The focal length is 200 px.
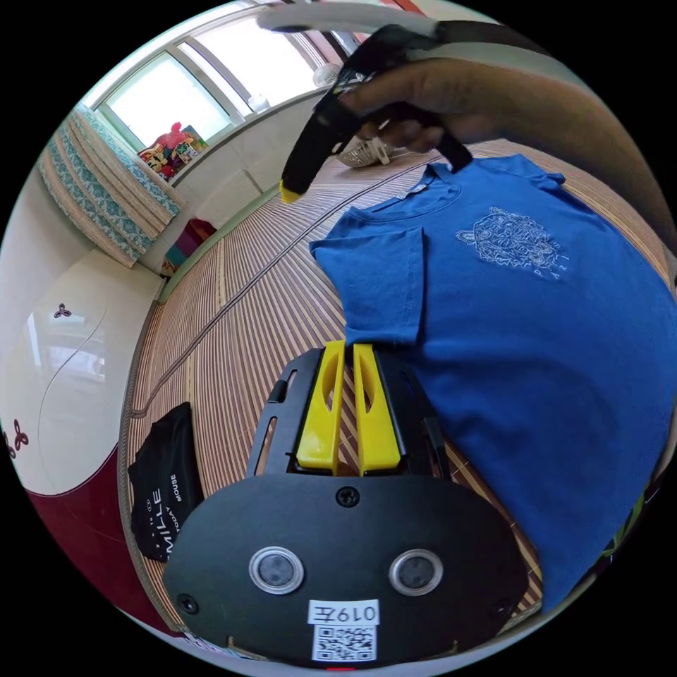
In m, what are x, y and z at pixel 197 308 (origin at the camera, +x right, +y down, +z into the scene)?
(-0.701, -0.173, 0.808)

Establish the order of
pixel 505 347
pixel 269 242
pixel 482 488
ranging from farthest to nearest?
pixel 269 242 > pixel 505 347 > pixel 482 488

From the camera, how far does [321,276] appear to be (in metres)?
0.46

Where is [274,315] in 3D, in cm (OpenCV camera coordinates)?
(-16.8, -7.2, 48.3)

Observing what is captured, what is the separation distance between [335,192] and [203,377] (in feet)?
2.95

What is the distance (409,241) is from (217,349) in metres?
0.61

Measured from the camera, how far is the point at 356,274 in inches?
14.85

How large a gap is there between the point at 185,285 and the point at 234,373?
4.067 ft

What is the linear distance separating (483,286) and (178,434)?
813 mm

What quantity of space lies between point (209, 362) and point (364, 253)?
1.807 ft

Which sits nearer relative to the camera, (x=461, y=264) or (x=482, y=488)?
(x=482, y=488)

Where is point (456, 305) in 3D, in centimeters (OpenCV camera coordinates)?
(18.1, -6.2, 28.0)

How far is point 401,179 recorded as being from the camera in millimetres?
571

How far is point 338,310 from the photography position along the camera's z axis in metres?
0.39

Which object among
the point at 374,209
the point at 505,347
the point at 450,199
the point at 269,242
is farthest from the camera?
the point at 269,242

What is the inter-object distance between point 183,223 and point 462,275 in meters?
2.37

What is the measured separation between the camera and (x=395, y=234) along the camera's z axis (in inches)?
15.58

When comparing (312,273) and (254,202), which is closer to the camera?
(312,273)

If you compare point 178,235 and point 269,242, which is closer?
point 269,242

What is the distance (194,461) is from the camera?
1.265ft

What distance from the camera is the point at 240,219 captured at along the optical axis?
1.35 meters

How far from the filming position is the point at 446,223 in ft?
1.21

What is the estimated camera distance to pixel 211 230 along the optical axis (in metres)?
1.59
